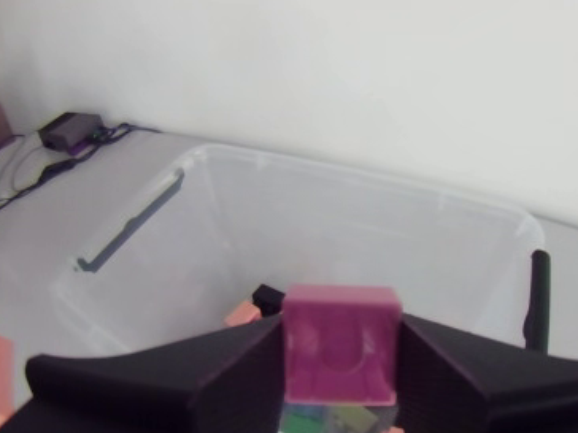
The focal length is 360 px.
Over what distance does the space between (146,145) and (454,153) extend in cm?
62.2

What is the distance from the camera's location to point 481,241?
218 millimetres

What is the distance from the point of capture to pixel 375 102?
487 mm

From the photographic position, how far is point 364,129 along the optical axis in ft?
1.72

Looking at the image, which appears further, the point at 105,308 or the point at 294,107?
the point at 294,107

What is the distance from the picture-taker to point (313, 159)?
2.021ft

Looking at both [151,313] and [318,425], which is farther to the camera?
[151,313]

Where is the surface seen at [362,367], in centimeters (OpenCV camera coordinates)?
(1.8, 4.0, 8.8)

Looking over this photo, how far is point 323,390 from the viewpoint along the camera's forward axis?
0.09 metres

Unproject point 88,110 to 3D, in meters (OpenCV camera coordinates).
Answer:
(-0.604, -0.310, 0.920)

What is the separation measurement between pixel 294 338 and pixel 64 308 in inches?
6.98

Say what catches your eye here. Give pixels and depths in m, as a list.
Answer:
- container (331,173): 0.256 m
- pink brick (342,340): 0.088 m

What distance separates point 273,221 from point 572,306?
1.142 ft

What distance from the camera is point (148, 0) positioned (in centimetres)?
57.6

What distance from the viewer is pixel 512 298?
0.587ft

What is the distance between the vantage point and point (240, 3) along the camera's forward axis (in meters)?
0.49

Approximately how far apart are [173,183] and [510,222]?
258 millimetres

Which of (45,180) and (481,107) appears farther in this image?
(45,180)
